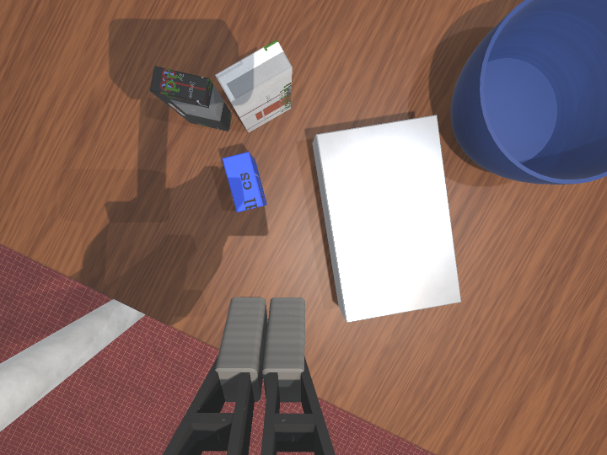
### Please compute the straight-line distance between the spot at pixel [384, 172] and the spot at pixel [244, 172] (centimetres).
10.4

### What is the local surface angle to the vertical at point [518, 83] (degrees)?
90

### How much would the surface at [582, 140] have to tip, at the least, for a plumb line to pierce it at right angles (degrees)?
75

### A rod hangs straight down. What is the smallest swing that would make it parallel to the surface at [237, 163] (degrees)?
90

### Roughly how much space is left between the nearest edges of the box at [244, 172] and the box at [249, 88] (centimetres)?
2.3

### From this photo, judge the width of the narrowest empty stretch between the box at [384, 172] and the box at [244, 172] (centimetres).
4.8

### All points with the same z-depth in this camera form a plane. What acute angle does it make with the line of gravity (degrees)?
85

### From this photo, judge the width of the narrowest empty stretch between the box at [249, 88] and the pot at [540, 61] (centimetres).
12.3

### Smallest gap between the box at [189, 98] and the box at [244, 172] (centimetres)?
2.8

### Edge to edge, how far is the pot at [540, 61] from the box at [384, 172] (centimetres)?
1.6

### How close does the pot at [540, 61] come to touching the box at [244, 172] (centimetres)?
15.7

